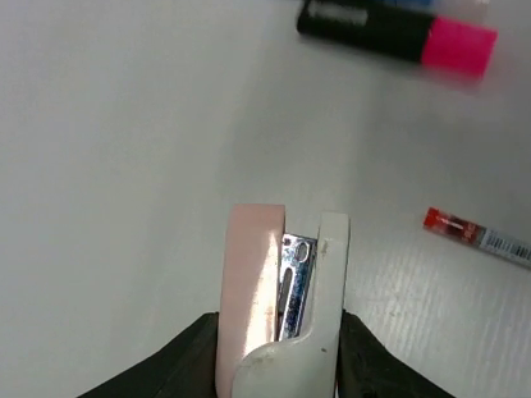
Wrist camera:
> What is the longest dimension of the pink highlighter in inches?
4.0 inches
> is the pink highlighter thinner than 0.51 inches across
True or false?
false
